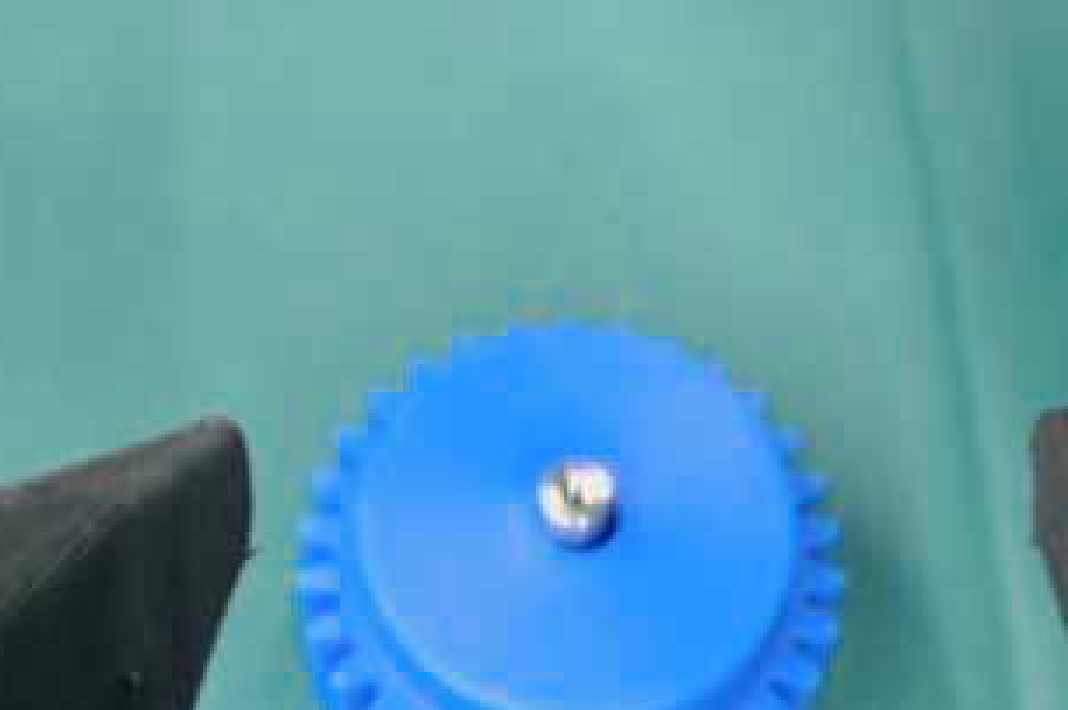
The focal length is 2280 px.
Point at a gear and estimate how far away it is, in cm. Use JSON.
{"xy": [565, 592], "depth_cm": 36.6}
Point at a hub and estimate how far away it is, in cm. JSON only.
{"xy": [572, 505], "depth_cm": 36.9}
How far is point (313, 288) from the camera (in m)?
0.436
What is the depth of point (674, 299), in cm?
44.3
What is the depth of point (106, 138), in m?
0.449
